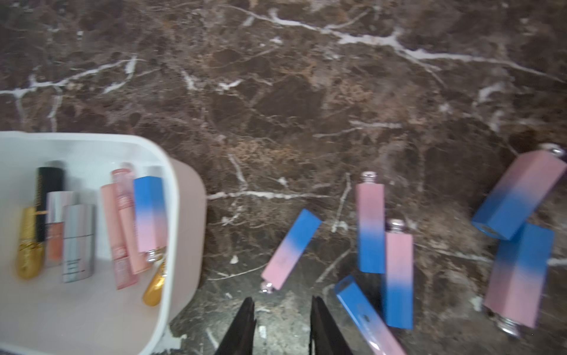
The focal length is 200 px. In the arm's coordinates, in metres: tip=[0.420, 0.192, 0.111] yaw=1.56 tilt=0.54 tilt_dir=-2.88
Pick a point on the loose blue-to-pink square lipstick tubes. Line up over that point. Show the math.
Loose blue-to-pink square lipstick tubes: pixel (291, 248)
Spot straight below the gripper: (297, 244)
Offset right in the picture ≈ -0.004 m
Offset up in the picture ≈ -0.003 m
Picture right, in the arm's axes = (cos(yaw), sin(yaw)) = (cos(1.56), sin(1.56)) = (0.011, 1.000)
Picture up, in the arm's axes = (-sin(yaw), cos(yaw)) = (-1.000, 0.011)
Move = offset right * picture right + offset up * picture up = -0.004 * (0.011, 1.000) + (-0.003) * (-1.000, 0.011) = (0.003, -0.004) m
Target = tip + move = (0.420, 0.192) + (0.003, -0.004) = (0.423, 0.188) m
Distance to move = sqrt(0.003^2 + (-0.004)^2) = 0.005 m
Lined up before the move (within 0.02 m)? 0.005 < 0.02, so yes
